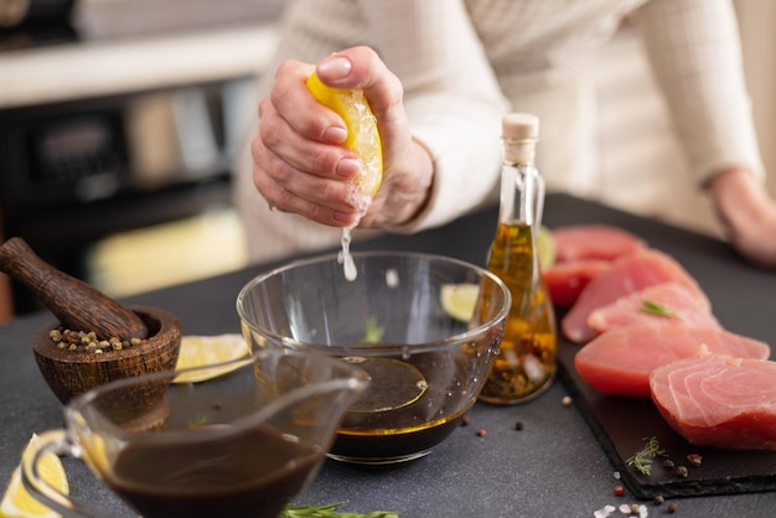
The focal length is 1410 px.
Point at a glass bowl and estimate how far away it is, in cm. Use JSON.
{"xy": [386, 341], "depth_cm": 100.7}
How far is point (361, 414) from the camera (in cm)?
87.3
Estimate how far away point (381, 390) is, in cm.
88.4
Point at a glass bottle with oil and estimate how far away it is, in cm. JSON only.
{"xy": [522, 274], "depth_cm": 98.6}
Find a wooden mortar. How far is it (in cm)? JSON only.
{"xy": [110, 362], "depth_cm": 88.1}
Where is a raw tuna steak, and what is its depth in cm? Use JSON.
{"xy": [653, 351], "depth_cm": 96.6}
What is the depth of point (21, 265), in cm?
92.0
